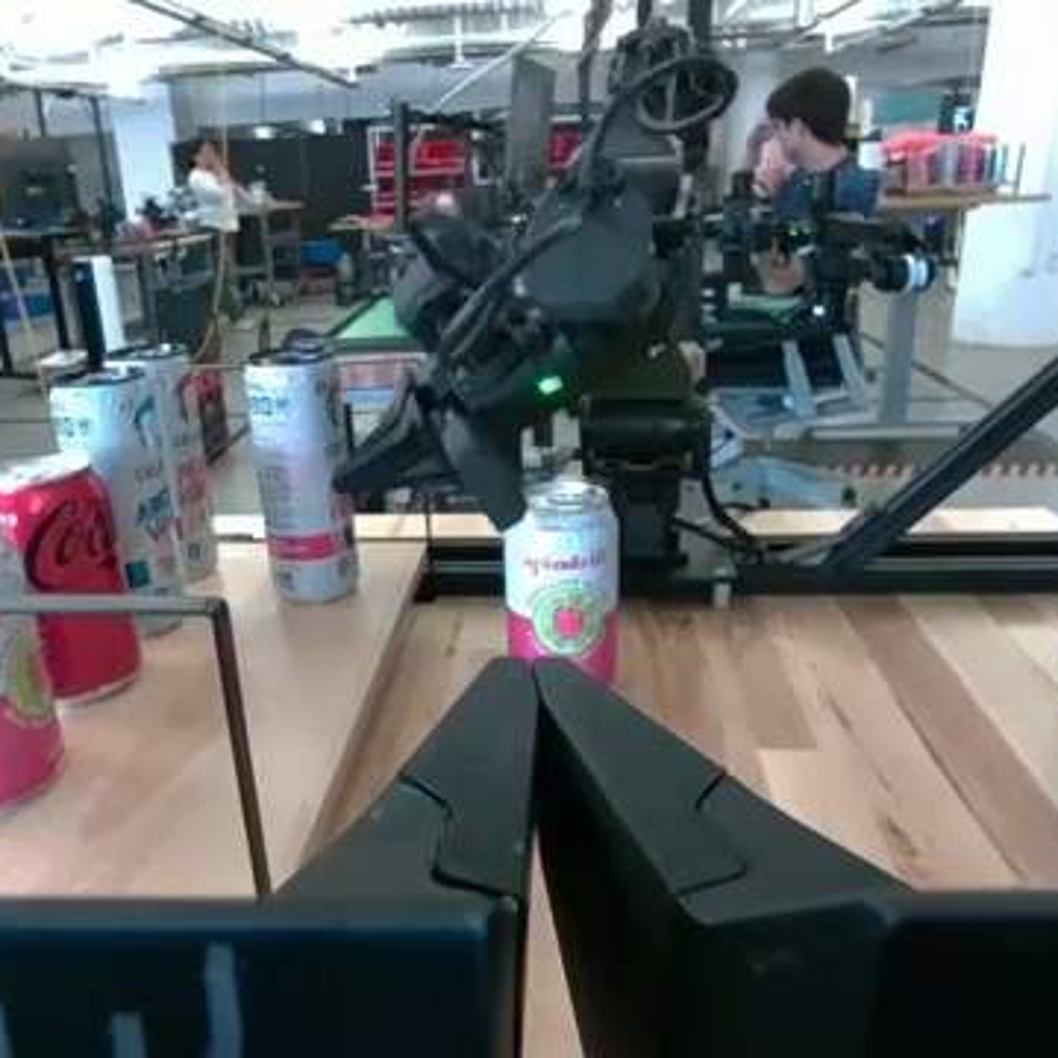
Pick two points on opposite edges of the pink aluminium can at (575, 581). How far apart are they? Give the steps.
Real span ≈ 6.2 cm
Edges: (506, 581), (615, 581)
Span in the image = 615 − 506 = 109 px
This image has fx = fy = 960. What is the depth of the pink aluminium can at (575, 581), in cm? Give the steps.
Depth = focal length × real span / span in the image = 960 × 6.2 / 109 = 54.6 cm
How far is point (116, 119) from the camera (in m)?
4.567
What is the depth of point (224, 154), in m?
4.614
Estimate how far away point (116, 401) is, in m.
0.532
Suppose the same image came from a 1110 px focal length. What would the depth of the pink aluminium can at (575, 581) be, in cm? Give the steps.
Depth = focal length × real span / span in the image = 1110 × 6.2 / 109 = 63.1 cm
